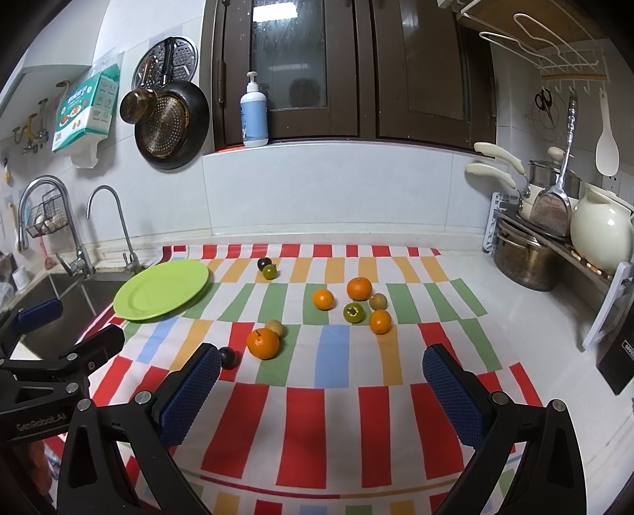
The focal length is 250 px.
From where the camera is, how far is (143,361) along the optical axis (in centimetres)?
26.7

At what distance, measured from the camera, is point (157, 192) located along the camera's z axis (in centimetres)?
54.6

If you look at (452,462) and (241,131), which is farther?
(241,131)

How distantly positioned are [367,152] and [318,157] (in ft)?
0.353

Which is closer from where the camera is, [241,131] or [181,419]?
[181,419]

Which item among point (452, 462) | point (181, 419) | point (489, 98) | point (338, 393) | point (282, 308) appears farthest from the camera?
point (489, 98)

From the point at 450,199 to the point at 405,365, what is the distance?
44.2 centimetres

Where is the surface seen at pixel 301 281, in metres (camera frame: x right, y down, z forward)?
(-0.029, 0.046, 0.460)

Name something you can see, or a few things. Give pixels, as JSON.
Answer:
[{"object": "wall-hung box", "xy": [87, 113]}]

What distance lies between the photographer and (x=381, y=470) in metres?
0.153

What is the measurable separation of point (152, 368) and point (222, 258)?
343 mm

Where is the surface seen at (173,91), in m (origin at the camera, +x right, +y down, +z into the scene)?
(-0.325, -0.381, 0.395)

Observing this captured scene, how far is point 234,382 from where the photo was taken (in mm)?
254

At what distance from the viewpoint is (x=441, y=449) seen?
0.160 metres

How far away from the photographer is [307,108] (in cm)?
52.2

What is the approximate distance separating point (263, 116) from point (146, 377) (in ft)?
1.795

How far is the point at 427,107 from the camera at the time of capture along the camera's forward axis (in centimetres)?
50.0

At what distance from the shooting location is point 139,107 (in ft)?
1.205
